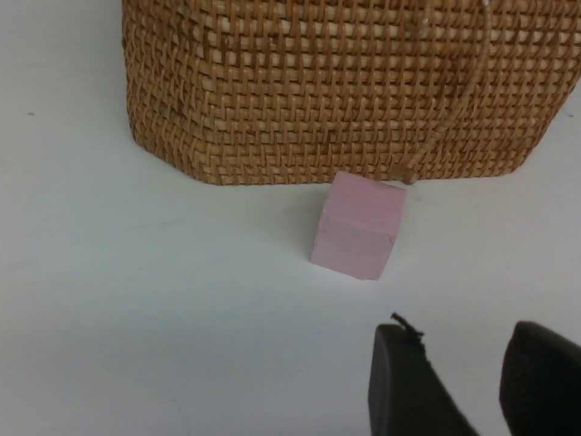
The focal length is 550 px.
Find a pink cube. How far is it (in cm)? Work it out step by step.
Pixel: (364, 203)
Edges: (345, 274), (371, 180)
Apparent span = √((371 - 345)² + (274 - 180)²) = 98 px
Actual span ≈ 4.6 cm
Depth = focal length × actual span / apparent span = 550 × 4.6 / 98 = 25.8 cm
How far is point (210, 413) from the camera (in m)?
0.21
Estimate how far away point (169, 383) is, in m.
0.22
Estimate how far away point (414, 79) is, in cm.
26.8
